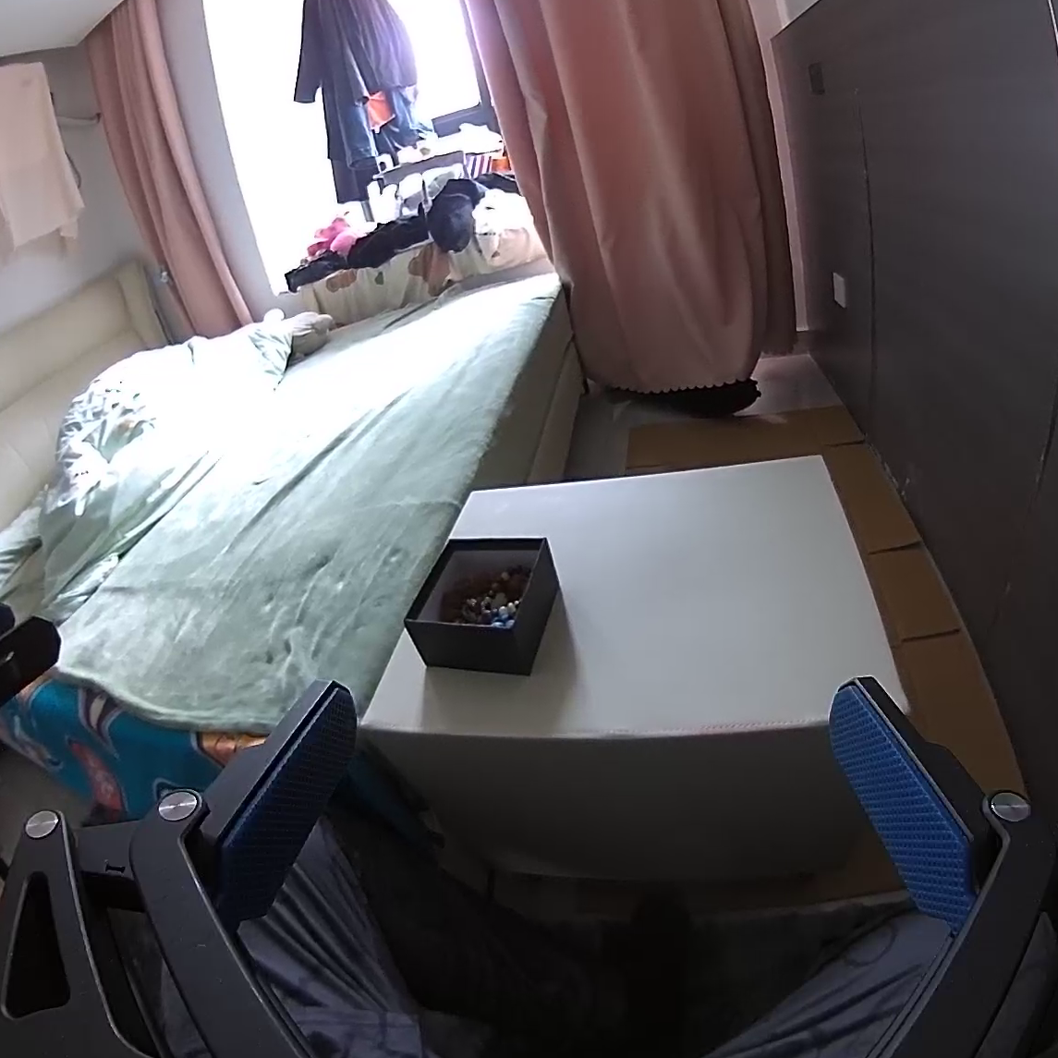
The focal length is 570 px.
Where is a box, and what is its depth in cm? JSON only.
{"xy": [467, 647], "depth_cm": 46.1}
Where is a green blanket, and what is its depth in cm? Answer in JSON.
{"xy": [286, 572], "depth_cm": 66.3}
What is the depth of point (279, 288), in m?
1.991
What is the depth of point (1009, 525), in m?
0.703
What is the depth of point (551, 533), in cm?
62.4
